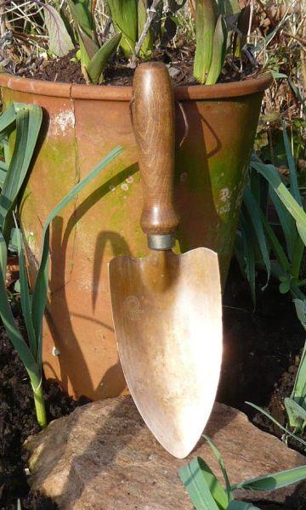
**I'd like the real length of the garden trowel, please.
[A] 14.1 centimetres
[B] 61.5 centimetres
[C] 29.5 centimetres**
C

**In the real world, how wide is the garden trowel?
[A] 28.3 centimetres
[B] 53.6 centimetres
[C] 7.9 centimetres
[D] 14.9 centimetres**
C

**Guess the length of the wooden trowel handle.
[A] 12.6 centimetres
[B] 26.3 centimetres**
A

**How wide does the hand have to open to take the plant stem at <40, 405>?**
0.7 centimetres

